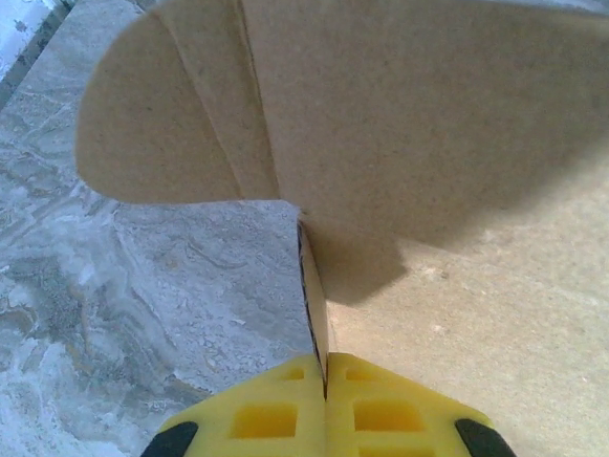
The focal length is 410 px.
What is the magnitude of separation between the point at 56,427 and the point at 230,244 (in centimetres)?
15.4

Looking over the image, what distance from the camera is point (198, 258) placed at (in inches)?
11.32

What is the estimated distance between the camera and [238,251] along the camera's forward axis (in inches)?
11.17

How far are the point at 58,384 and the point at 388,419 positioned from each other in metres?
0.272

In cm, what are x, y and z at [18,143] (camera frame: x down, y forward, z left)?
(-7.8, 37.7, 26.0)

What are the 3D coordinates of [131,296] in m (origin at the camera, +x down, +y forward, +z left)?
(0.046, 0.286, 0.119)

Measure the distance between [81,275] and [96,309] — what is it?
33 mm

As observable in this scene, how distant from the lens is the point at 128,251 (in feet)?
0.990

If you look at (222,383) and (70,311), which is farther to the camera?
(70,311)

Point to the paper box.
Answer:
(449, 129)

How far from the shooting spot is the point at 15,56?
0.445 m

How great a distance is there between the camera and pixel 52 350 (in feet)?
0.919

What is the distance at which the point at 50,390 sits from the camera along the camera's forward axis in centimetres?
26.9

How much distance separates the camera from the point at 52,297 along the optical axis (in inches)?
11.75

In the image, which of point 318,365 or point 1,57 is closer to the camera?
point 318,365

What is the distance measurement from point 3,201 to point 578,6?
494 millimetres

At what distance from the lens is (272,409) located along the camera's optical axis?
7.1cm

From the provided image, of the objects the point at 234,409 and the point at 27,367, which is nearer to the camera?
the point at 234,409
